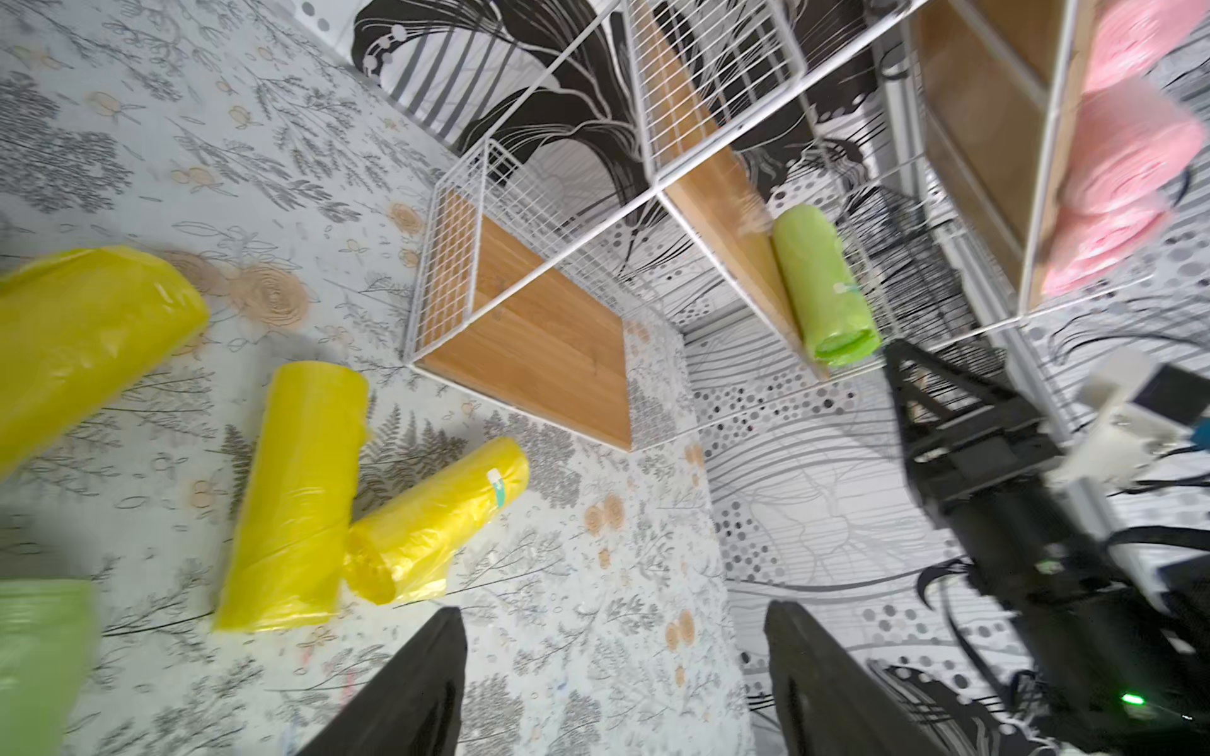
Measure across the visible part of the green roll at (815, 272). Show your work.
Real size ≈ 14.1 cm
Edge pixels: (791, 208), (850, 363)
Size in pixels = √((850 - 791)² + (363 - 208)²) = 166 px
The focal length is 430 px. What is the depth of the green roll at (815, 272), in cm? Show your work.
Depth = focal length × real size / size in pixels = 430 × 14.1 / 166 = 36.5 cm
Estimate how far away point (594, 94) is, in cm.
47.4
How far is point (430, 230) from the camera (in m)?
0.399
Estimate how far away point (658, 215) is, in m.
0.631
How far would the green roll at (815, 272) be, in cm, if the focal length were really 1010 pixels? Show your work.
Depth = focal length × real size / size in pixels = 1010 × 14.1 / 166 = 85.8 cm
